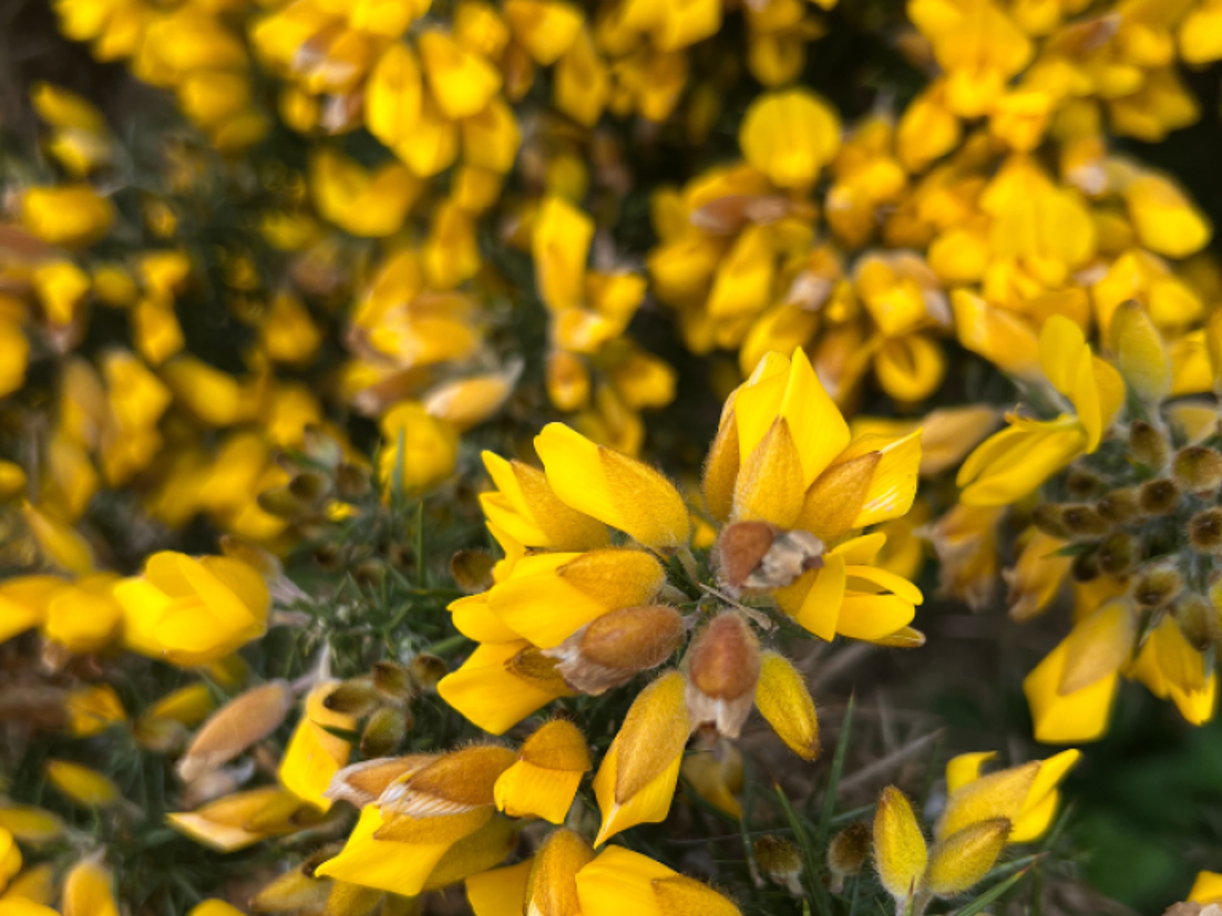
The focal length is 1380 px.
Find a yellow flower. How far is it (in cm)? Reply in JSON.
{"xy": [1047, 438], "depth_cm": 15.4}
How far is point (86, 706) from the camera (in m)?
0.176
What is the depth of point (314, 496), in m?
0.170
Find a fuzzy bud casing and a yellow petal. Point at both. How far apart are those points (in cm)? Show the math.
Fuzzy bud casing: at (618, 647), depth: about 12.0 cm
Yellow petal: at (614, 488), depth: about 12.9 cm
Gap across the image: about 1.4 cm
Depth gap = 12.9 - 12.0 = 0.9 cm
Total distance = sqrt(gap across the image^2 + depth gap^2) = sqrt(1.4^2 + 0.9^2) = 1.7 cm
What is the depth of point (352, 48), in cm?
19.3
